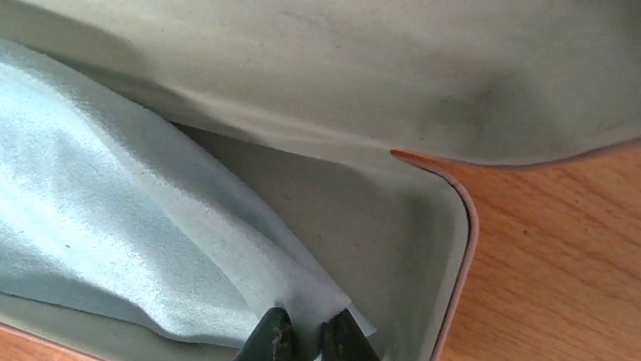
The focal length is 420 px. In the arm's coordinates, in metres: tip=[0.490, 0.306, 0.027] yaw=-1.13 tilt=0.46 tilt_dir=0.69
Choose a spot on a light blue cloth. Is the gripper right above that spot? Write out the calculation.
Light blue cloth: at (98, 213)
Going straight down, the gripper lands at: (308, 323)
Offset right in the picture ≈ -0.052 m
Offset up in the picture ≈ 0.025 m
Picture right, in the arm's axes = (cos(yaw), sin(yaw)) = (cos(-1.13), sin(-1.13)) = (0.427, -0.904)
Picture up, in the arm's axes = (-sin(yaw), cos(yaw)) = (0.904, 0.427)
Move = offset right × picture right + offset up × picture up = -0.052 × (0.427, -0.904) + 0.025 × (0.904, 0.427) = (0.000, 0.058) m
New position = tip + move = (0.490, 0.306) + (0.000, 0.058) = (0.490, 0.364) m
Length of the move = √(0.000² + 0.058²) = 0.058 m
Lined up (within 0.02 m)? 0.058 ≥ 0.02, so no
